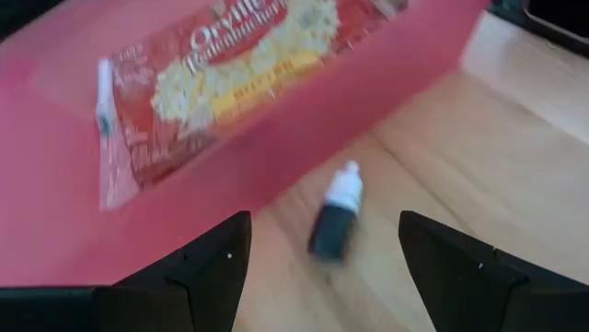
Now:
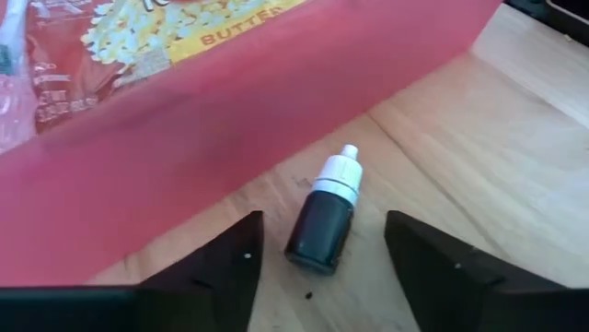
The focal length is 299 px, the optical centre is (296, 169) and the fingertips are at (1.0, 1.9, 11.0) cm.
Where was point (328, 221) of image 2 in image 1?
[336, 223]
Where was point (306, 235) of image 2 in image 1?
[320, 235]
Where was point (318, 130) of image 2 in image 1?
[329, 152]
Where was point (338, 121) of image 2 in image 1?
[343, 141]
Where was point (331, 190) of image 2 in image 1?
[338, 201]
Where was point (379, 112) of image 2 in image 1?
[379, 129]
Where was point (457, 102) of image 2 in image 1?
[447, 115]
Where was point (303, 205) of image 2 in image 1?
[317, 211]
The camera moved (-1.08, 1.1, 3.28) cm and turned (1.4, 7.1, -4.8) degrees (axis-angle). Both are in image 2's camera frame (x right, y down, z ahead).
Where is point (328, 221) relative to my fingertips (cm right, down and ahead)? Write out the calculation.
Same point in image 1: (336, 223)
Lens distortion: small
Corrected for the turn = (336, 223) rotated by (-1.4, -7.1, 4.8) degrees = (294, 232)
Disparity in x = 294 - 328 = -34 px
Pixels from centre = 294 - 296 = -2 px
Depth = (focal length * move right - pixels from centre * move ahead) / disparity = (299 * (-1.08) - (-2) * 3.28) / (-34) = (-322.92 - (-6.56)) / (-34) = -316.36 / (-34) = 9.3 cm
Right of the camera = (x - centre x) * depth / focal length = (328 - 296) * 9.3 / 299 = 1.0 cm
Down from the camera = (y - centre y) * depth / focal length = (221 - 169) * 9.3 / 299 = 1.6 cm
From the fingertips = (right, down, depth) - fingertips = (1.0, 1.6, 9.3) - (1.0, 1.9, 11.0) = (0.0, -0.3, -1.7) cm
Between the fingers? yes
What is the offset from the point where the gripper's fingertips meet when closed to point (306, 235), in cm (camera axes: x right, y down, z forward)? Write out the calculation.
Same point in image 1: (320, 235)
Lens distortion: small
Corrected for the turn = (320, 235) rotated by (-1.4, -7.1, 4.8) degrees = (277, 243)
Disparity in x = 277 - 306 = -29 px
Pixels from centre = 277 - 296 = -19 px
Depth = (focal length * move right - pixels from centre * move ahead) / disparity = (299 * (-1.08) - (-19) * 3.28) / (-29) = (-322.92 - (-62.32)) / (-29) = -260.6 / (-29) = 9.0 cm
Right of the camera = (x - centre x) * depth / focal length = (306 - 296) * 9.0 / 299 = 0.3 cm
Down from the camera = (y - centre y) * depth / focal length = (235 - 169) * 9.0 / 299 = 2.0 cm
From the fingertips = (right, down, depth) - fingertips = (0.3, 2.0, 9.0) - (1.0, 1.9, 11.0) = (-0.7, 0.1, -2.0) cm
Between the fingers? yes
